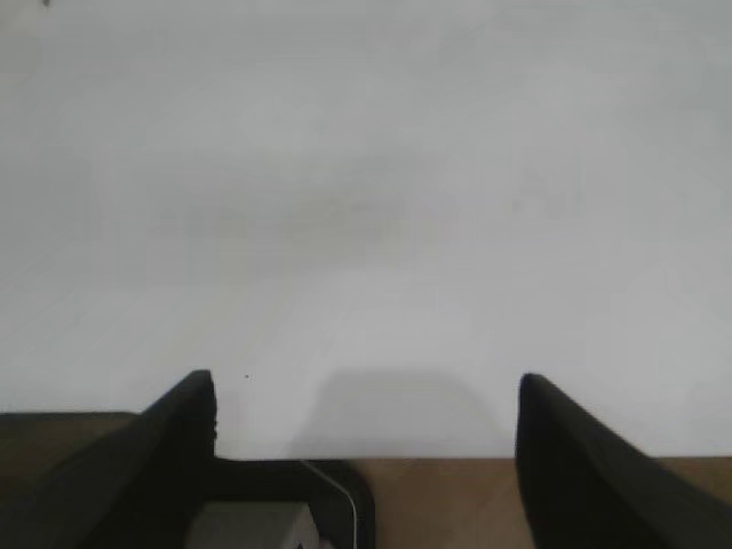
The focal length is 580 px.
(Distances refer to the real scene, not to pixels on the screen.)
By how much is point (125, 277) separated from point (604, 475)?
0.849 ft

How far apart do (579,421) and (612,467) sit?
0.047 ft

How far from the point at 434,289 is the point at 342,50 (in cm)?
13.2

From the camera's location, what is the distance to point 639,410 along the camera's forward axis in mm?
268

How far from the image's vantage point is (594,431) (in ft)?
0.32

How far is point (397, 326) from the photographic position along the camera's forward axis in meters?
0.28

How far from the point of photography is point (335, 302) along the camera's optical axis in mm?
283

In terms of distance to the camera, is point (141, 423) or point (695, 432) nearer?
point (141, 423)

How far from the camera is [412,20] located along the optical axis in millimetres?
305

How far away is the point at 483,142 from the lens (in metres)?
0.29

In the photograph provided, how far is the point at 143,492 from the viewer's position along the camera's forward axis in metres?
0.09

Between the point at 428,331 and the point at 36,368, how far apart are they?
0.19 m

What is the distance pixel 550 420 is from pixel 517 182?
7.98 inches

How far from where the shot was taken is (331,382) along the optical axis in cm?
27.7

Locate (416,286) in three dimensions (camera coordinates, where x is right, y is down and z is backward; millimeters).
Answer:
(23, 12, -283)

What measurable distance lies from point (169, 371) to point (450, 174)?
166mm

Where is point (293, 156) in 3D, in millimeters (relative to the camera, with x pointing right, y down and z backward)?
(-39, -53, -296)

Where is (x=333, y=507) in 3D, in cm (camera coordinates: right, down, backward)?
(-1.7, 11.2, -27.0)

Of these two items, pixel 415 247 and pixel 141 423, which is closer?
pixel 141 423

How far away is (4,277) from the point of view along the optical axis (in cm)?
29.3
